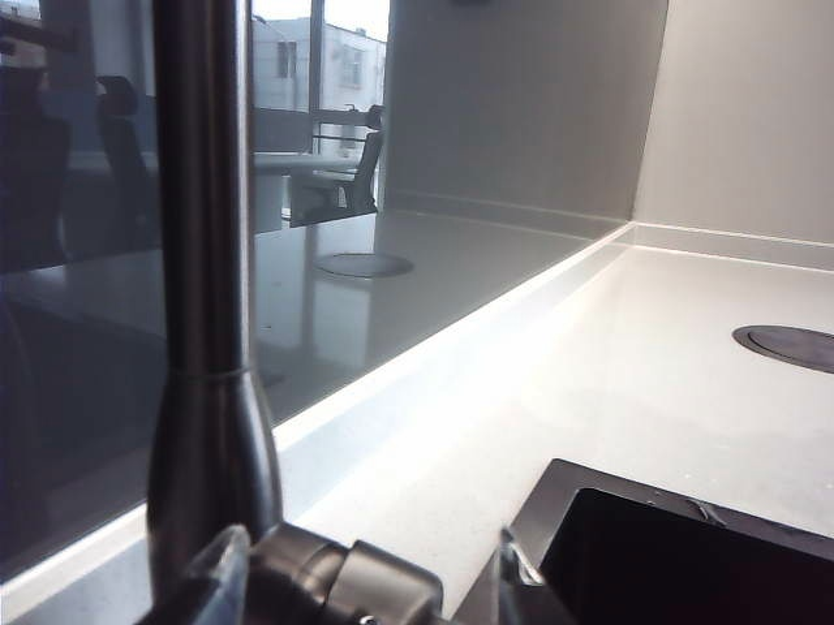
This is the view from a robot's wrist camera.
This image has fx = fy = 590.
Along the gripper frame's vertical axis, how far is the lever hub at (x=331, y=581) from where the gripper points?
down by 6.7 centimeters

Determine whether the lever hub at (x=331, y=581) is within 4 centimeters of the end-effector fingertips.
no

